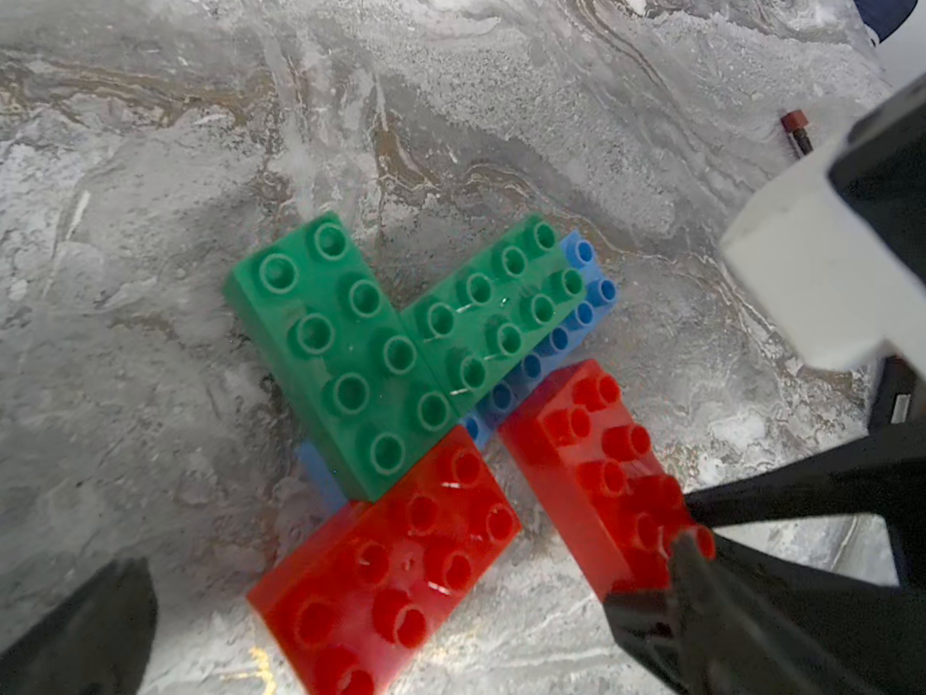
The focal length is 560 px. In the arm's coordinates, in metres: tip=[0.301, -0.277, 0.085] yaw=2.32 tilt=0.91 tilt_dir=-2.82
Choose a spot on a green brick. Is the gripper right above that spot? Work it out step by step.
Green brick: at (323, 323)
Spot straight below the gripper: (338, 567)
Gap right in the image ≈ -0.008 m
Gap up in the image ≈ 0.051 m
Image right, in the arm's axes = (cos(yaw), sin(yaw)) = (cos(2.32), sin(2.32)) = (-0.681, 0.732)
Image up, in the arm's axes = (-sin(yaw), cos(yaw)) = (-0.732, -0.681)
Move = gap right × image right + gap up × image up = -0.008 × (-0.681, 0.732) + 0.051 × (-0.732, -0.681) = (-0.032, -0.041) m
New position = tip + move = (0.301, -0.277) + (-0.032, -0.041) = (0.269, -0.318) m
Length of the move = √((-0.032)² + (-0.041)²) = 0.052 m
Lined up (within 0.02 m)? 0.052 ≥ 0.02, so no
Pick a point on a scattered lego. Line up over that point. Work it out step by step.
Scattered lego: at (577, 441)
Spot straight below the gripper: (338, 567)
Gap right in the image ≈ 0.070 m
Gap up in the image ≈ 0.028 m
Image right, in the arm's axes = (cos(yaw), sin(yaw)) = (cos(2.32), sin(2.32)) = (-0.681, 0.732)
Image up, in the arm's axes = (-sin(yaw), cos(yaw)) = (-0.732, -0.681)
Move = gap right × image right + gap up × image up = 0.070 × (-0.681, 0.732) + 0.028 × (-0.732, -0.681) = (-0.068, 0.032) m
New position = tip + move = (0.301, -0.277) + (-0.068, 0.032) = (0.233, -0.245) m
Length of the move = √((-0.068)² + 0.032²) = 0.075 m
Already lined up (within 0.02 m)? 0.075 ≥ 0.02, so no
